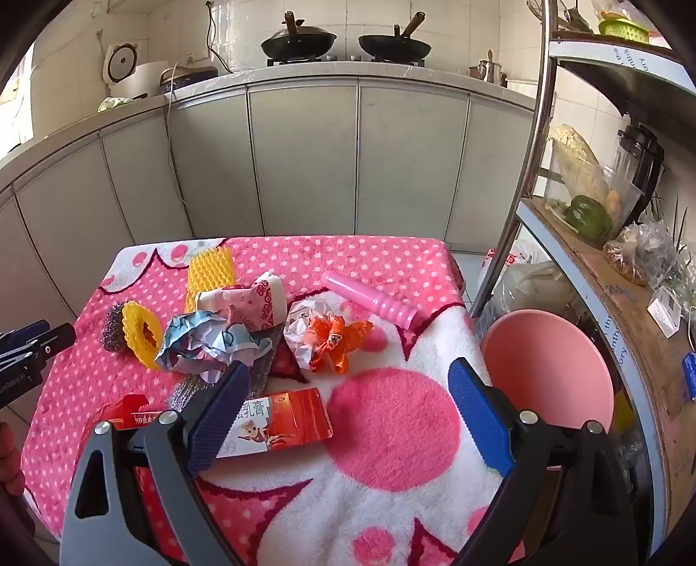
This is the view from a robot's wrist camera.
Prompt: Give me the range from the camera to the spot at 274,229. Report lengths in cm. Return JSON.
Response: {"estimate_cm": 111.5}

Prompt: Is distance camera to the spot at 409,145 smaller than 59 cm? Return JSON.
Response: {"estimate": false}

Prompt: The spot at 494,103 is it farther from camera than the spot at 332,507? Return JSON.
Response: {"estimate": true}

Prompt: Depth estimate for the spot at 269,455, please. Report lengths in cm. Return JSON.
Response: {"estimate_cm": 16.4}

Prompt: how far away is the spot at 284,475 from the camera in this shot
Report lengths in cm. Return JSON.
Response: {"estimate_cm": 15.4}

